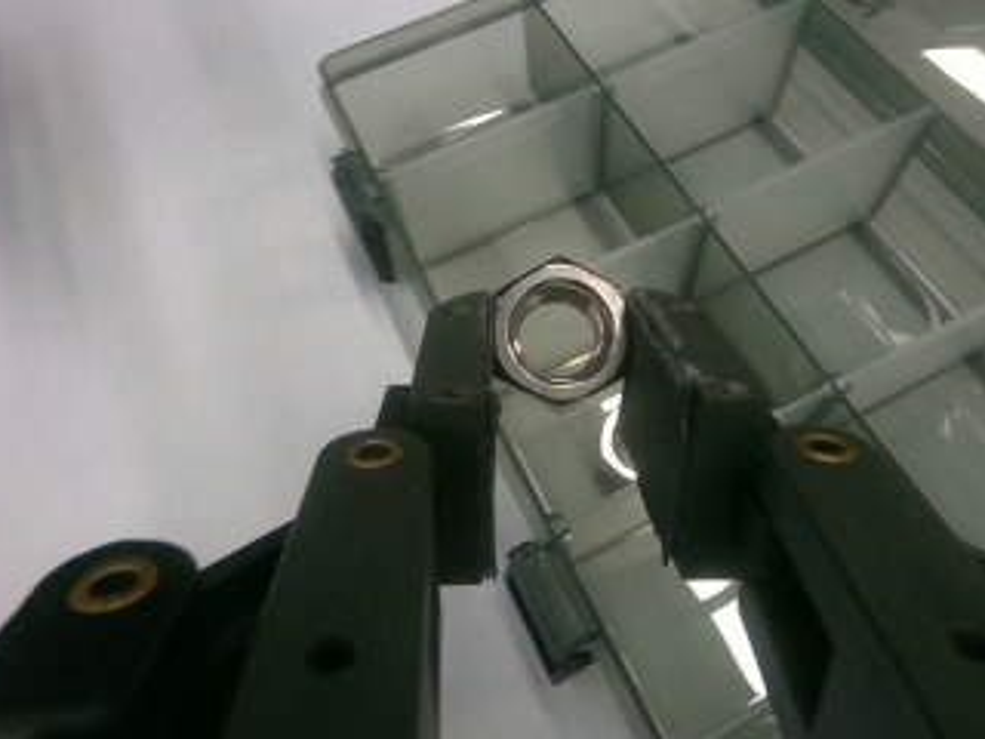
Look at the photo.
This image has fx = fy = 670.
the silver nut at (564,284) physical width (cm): 1.7
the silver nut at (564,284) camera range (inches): 3.5
